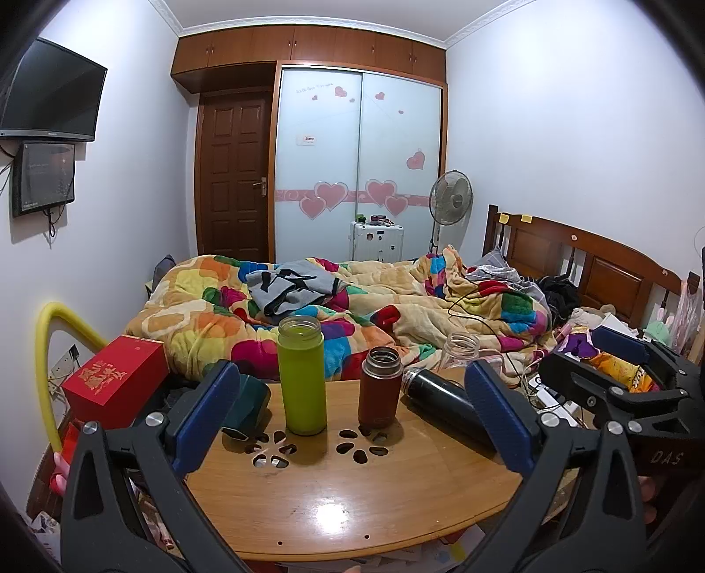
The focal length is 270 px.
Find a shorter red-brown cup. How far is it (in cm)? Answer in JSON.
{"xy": [380, 387], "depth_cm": 36.1}
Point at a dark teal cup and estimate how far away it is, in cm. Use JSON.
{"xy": [249, 408], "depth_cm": 34.7}
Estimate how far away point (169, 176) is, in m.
1.982
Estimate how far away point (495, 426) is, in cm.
8.5
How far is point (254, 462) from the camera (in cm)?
30.7
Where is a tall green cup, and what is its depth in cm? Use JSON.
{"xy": [302, 375], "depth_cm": 33.1}
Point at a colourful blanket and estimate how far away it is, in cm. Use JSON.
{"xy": [353, 300], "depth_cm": 98.0}
